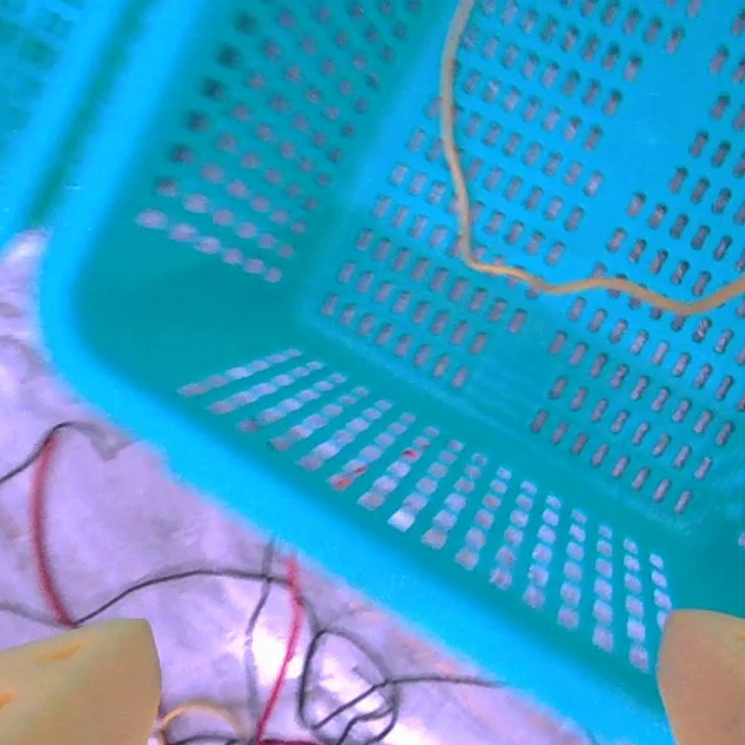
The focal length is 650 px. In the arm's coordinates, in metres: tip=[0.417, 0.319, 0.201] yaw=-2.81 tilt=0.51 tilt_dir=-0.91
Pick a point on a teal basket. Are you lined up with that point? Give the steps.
Teal basket: at (541, 474)
Spot straight below the gripper: (463, 536)
Gap right in the picture ≈ 0.024 m
Gap up in the picture ≈ 0.011 m
Picture right, in the arm's axes = (cos(yaw), sin(yaw)) = (cos(-2.81), sin(-2.81)) = (-0.946, -0.326)
Picture up, in the arm's axes = (-sin(yaw), cos(yaw)) = (0.326, -0.946)
Move = gap right × picture right + gap up × picture up = 0.024 × (-0.946, -0.326) + 0.011 × (0.326, -0.946) = (-0.019, -0.018) m
Target = tip + move = (0.417, 0.319) + (-0.019, -0.018) = (0.398, 0.301) m
Length of the move = √((-0.019)² + (-0.018)²) = 0.026 m
Lined up (within 0.02 m)? 0.026 ≥ 0.02, so no
